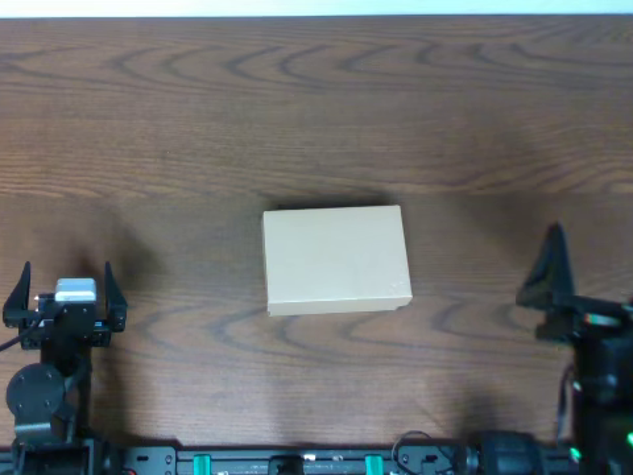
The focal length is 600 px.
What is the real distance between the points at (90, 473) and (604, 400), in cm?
49.0
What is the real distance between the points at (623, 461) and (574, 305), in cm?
11.9
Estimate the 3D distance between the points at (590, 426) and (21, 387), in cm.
50.7
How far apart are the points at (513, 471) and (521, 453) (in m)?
0.025
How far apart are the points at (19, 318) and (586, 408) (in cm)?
57.8
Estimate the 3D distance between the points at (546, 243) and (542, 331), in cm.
7.9
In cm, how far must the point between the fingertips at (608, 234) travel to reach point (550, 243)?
5.4
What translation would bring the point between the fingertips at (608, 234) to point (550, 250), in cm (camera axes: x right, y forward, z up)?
-5.3, -0.2, -1.4
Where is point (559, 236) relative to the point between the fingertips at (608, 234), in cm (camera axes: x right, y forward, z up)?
-5.3, -1.9, -0.2
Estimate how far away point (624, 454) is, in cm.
42.3
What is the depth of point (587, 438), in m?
0.474
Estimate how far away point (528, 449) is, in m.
0.688
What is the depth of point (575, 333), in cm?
49.4
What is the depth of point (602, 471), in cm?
46.0
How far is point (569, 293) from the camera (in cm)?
48.4
